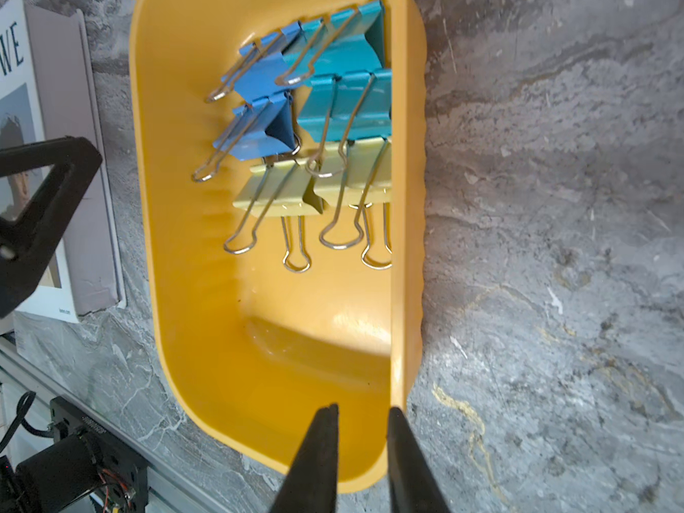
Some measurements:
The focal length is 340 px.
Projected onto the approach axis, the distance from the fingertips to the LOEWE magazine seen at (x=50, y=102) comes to 9.8 in.
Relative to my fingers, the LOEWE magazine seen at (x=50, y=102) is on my left.
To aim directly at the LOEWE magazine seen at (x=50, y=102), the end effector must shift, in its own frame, up.
